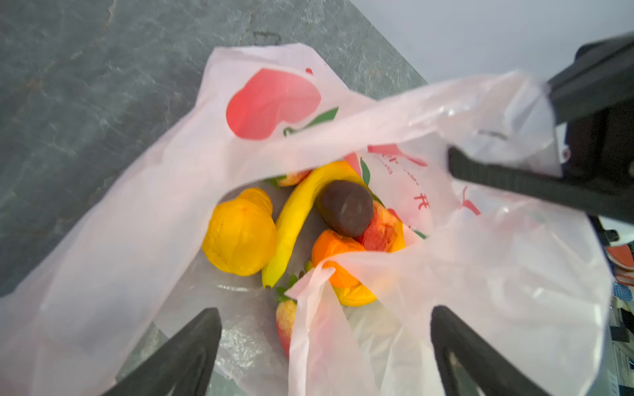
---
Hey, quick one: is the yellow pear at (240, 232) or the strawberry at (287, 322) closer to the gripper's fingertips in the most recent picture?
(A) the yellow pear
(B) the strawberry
A

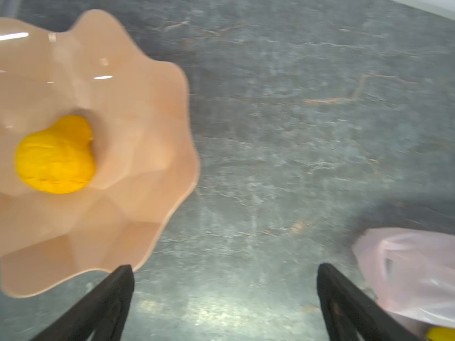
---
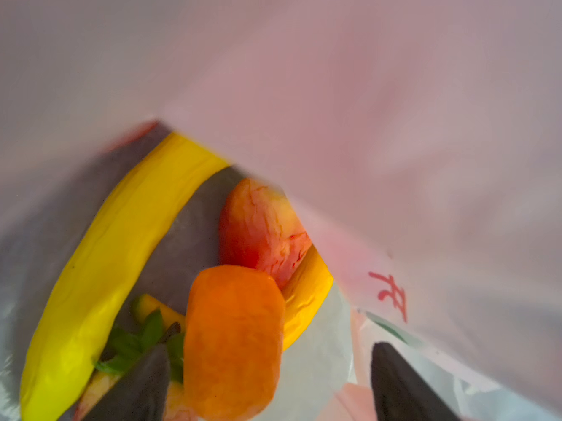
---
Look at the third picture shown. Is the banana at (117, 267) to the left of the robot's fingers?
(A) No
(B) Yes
B

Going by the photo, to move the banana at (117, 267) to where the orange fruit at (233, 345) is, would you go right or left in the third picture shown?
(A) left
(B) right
B

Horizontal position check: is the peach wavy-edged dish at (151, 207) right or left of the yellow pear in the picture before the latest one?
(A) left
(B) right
B

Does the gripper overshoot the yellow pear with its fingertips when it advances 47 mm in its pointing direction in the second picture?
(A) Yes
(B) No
B

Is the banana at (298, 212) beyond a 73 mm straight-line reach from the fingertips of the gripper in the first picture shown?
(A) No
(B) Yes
B

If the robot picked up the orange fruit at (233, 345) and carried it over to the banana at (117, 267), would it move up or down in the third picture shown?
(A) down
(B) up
B

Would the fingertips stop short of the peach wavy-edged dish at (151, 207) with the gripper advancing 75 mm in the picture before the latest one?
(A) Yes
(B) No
A

